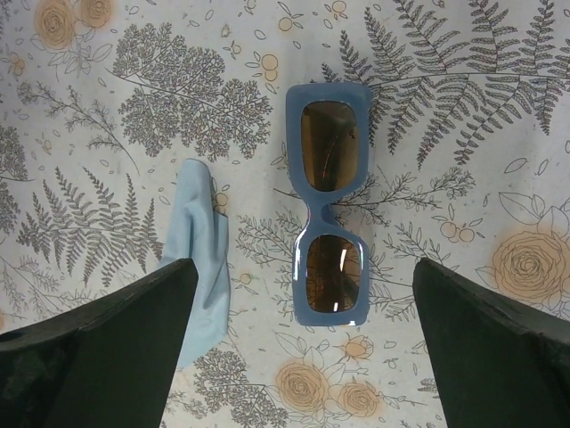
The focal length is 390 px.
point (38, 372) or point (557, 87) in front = point (38, 372)
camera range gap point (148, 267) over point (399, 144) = 83 millimeters
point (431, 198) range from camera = 222 millimeters
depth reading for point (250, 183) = 262 millimeters
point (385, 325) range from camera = 245 millimeters
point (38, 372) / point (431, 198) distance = 205 millimeters
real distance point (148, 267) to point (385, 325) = 185 millimeters
